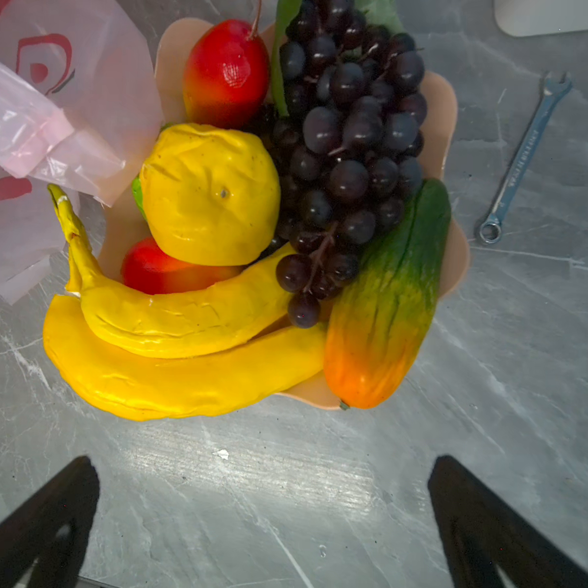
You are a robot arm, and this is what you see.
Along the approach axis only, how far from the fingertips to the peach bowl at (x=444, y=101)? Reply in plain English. The peach bowl is 15.4 cm ahead.
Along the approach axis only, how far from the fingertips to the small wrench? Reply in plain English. The small wrench is 19.0 cm ahead.
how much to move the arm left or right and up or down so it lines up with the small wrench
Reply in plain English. Roughly 19.0 cm right and 5.4 cm up.
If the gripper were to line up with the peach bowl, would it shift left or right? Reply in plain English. Right, that's it.
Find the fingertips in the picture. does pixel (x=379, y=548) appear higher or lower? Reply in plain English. Pixel (x=379, y=548) is lower in the picture.
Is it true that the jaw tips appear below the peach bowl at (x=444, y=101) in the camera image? Yes.
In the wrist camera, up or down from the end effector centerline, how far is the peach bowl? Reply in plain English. Approximately 9.1 cm up.
